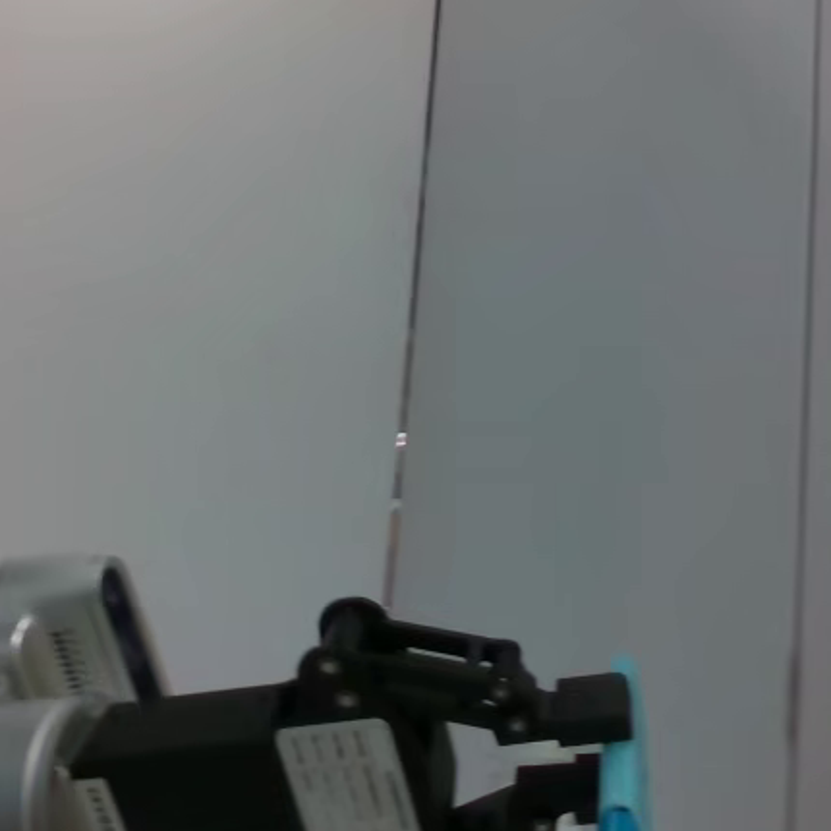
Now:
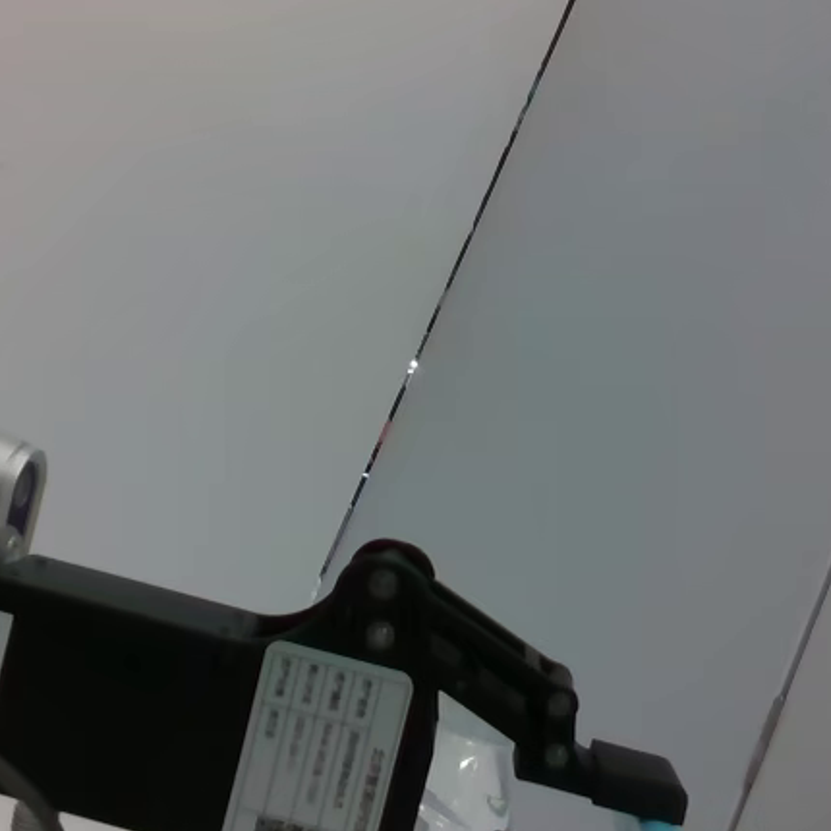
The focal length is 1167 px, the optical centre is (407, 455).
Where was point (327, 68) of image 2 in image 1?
[238, 250]
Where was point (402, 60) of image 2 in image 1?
[298, 219]
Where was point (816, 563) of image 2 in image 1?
[783, 532]
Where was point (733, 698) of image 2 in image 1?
[756, 669]
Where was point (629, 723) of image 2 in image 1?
[680, 720]
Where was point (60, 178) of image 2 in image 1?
[48, 424]
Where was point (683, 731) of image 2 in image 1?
[726, 711]
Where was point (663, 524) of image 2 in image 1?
[651, 540]
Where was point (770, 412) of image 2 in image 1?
[703, 417]
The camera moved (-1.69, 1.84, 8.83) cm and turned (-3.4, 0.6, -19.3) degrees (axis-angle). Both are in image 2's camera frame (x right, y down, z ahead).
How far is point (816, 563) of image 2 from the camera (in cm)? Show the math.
In image 1: (783, 532)
Lens distortion: small
With the camera's turn undone = (783, 532) rotated by (3.4, -0.6, 19.3) degrees = (733, 581)
Shift in x = 733 − 816 = -83 px
Pixels from centre = 733 − 407 = 326 px
Depth = (focal length × move right − pixels from centre × move ahead) ÷ shift = (1167 × (-1.69) − 326 × 8.83) ÷ (-83) = (-1972.23 − 2878.58) ÷ (-83) = -4850.81 ÷ (-83) = 58.4 cm
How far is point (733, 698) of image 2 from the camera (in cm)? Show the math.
In image 1: (756, 669)
Lens distortion: small
With the camera's turn undone = (756, 669) rotated by (3.4, -0.6, 19.3) degrees = (661, 698)
Shift in x = 661 − 733 = -72 px
Pixels from centre = 661 − 407 = 254 px
Depth = (focal length × move right − pixels from centre × move ahead) ÷ shift = (1167 × (-1.69) − 254 × 8.83) ÷ (-72) = (-1972.23 − 2242.82) ÷ (-72) = -4215.05 ÷ (-72) = 58.5 cm
